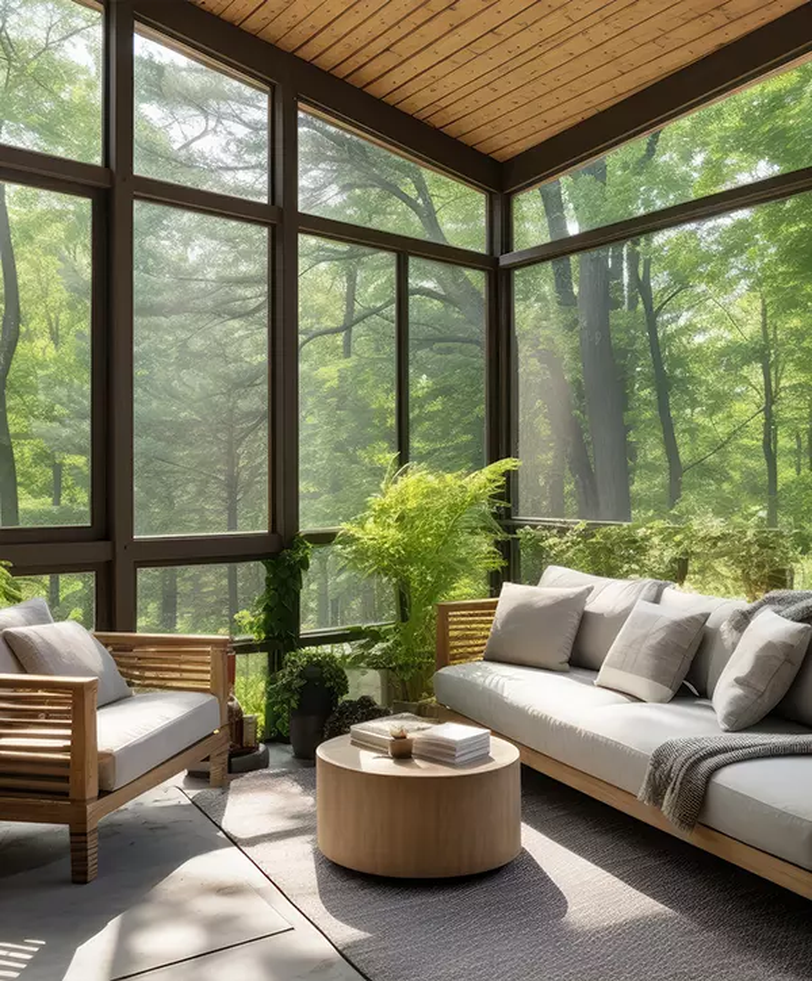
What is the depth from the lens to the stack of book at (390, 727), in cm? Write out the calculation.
Edge pixels: (351, 741), (432, 724)
True span parallel to the image plane ≈ 32.6 cm
Apparent span = sqrt((432 - 351)^2 + (741 - 724)^2) = 83 px
Focal length ≈ 940 px
Distance = focal length * true span / apparent span = 940 * 32.6 / 83 = 369.2 cm
